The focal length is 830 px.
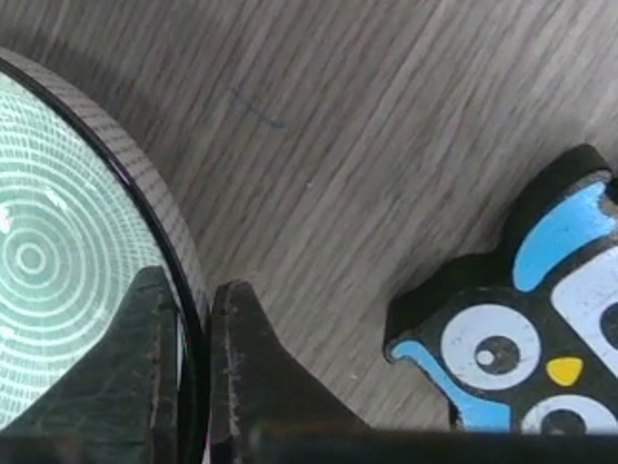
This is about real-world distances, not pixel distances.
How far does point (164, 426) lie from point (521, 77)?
106 mm

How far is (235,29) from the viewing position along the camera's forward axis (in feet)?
0.535

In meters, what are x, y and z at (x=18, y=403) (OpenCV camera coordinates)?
(-0.061, 0.036, 0.168)

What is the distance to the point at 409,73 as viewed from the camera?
162 millimetres

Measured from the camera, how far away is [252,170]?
6.79 inches

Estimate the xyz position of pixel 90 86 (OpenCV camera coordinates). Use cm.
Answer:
(-4.7, -3.1, 17.1)

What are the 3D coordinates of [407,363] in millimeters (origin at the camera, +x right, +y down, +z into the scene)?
(20, 28, 182)

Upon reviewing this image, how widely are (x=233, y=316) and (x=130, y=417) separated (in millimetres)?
37

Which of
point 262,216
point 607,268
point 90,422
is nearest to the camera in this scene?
point 90,422

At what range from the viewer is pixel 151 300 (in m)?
0.125

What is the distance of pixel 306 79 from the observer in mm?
165

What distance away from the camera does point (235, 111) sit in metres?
0.169

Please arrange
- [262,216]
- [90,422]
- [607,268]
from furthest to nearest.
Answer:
[262,216], [607,268], [90,422]

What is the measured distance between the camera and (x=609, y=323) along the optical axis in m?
0.153

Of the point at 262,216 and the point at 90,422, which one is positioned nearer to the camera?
the point at 90,422

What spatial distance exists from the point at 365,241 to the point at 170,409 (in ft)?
0.299

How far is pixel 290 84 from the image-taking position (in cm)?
16.5

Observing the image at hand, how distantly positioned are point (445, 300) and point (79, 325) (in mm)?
73

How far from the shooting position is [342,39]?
0.161 metres

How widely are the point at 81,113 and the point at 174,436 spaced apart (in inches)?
2.26

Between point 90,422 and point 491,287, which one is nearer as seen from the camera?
point 90,422

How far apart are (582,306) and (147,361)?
8.6 cm
